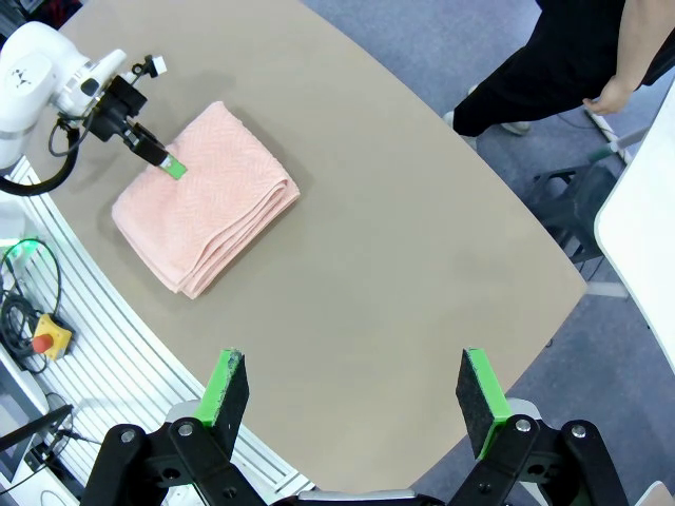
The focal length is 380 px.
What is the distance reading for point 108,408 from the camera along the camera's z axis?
71.0cm

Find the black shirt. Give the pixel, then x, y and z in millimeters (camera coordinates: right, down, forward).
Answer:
[591,53], at (543, -443, 609)

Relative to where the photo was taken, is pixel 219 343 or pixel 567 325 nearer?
pixel 219 343

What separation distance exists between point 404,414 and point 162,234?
18.92 inches

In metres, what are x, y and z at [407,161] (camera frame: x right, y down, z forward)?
(0.113, -0.160, 0.609)

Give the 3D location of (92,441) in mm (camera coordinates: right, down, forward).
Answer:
(-590, 436, 702)

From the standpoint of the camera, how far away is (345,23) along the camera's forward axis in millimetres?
1519

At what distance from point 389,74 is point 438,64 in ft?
3.70

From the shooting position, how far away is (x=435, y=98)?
152.2 centimetres

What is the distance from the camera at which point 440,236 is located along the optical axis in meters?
0.61

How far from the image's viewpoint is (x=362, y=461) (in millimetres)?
587

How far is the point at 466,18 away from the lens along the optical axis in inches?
61.16

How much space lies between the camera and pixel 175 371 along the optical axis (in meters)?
0.72

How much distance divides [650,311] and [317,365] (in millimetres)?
710

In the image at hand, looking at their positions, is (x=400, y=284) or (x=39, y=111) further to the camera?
(x=400, y=284)

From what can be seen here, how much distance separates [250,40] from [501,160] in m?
1.31

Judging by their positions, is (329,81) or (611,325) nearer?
(329,81)

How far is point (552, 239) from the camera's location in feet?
2.02
